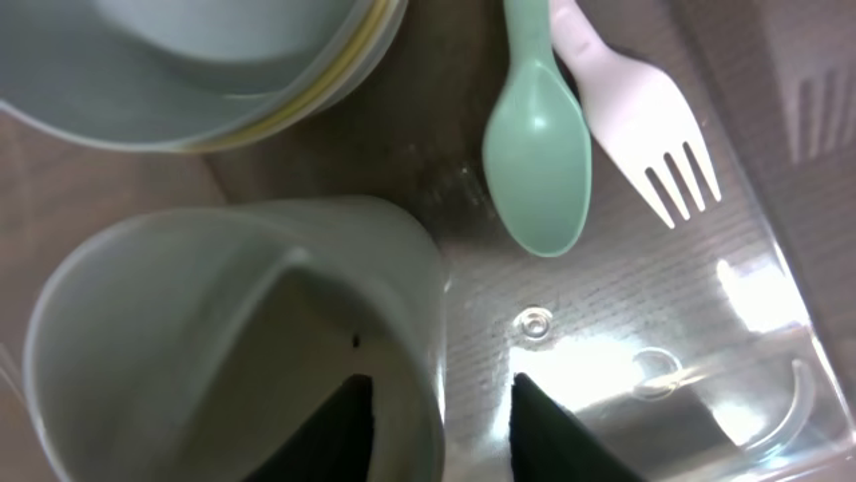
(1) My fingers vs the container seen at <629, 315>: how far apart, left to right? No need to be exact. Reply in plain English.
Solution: That's 68 mm to the right.
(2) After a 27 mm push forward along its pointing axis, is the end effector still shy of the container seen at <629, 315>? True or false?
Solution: true
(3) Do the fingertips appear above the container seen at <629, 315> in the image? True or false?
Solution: False.
